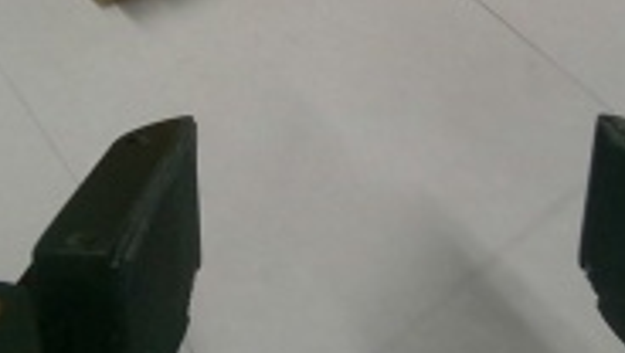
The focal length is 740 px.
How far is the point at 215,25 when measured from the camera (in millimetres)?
169

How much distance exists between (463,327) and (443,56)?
5.9cm

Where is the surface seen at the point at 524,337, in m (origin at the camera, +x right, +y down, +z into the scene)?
(0.038, 0.029, 0.133)

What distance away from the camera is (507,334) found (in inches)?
5.25

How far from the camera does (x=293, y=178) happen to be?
0.496 feet

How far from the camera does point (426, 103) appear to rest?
0.155 metres

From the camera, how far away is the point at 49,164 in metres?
0.157

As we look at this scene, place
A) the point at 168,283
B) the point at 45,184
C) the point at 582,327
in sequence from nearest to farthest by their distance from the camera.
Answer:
the point at 168,283, the point at 582,327, the point at 45,184

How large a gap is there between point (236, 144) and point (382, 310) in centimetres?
4.6

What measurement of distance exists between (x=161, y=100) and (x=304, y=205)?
40 mm

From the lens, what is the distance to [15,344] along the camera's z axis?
0.063 meters

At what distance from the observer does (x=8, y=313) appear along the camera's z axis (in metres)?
0.066

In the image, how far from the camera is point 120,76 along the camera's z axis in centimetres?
16.4

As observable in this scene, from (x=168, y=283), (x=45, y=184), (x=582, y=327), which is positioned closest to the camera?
(x=168, y=283)

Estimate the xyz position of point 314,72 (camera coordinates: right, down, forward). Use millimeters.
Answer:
(0, -23, 162)

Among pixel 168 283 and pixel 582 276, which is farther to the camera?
pixel 582 276

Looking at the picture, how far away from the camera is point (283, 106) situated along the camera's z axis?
0.521ft

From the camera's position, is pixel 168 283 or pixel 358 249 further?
pixel 358 249

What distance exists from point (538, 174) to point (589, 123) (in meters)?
0.016

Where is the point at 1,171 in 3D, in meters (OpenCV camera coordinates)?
(-0.066, -0.001, 0.159)

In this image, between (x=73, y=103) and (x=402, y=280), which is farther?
(x=73, y=103)

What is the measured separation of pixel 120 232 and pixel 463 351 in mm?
80

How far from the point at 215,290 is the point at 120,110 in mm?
45
